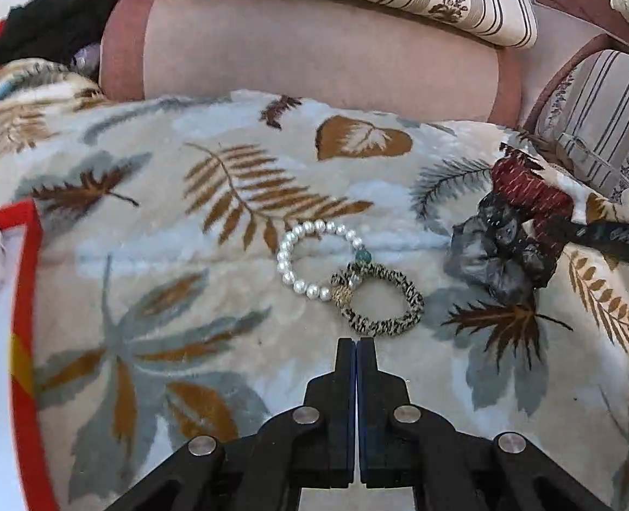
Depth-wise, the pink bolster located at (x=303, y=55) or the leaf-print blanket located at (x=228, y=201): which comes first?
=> the leaf-print blanket
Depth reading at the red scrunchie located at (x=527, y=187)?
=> 226mm
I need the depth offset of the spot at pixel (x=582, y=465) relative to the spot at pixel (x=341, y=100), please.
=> -363mm
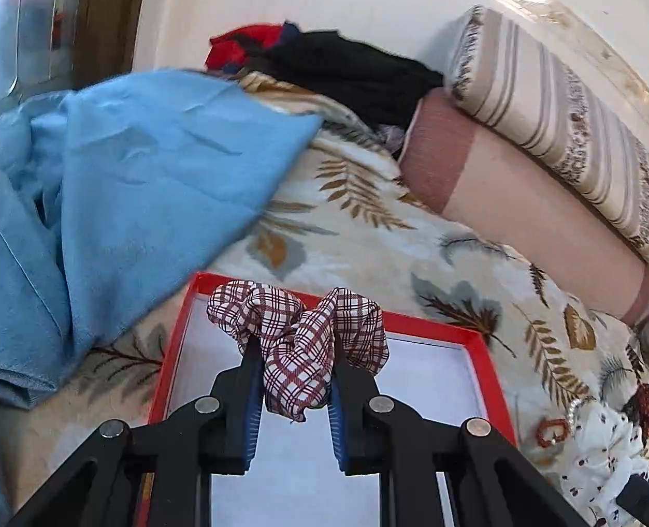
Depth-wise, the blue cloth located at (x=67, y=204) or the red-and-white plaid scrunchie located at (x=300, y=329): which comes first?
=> the red-and-white plaid scrunchie
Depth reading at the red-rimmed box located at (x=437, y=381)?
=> 249mm
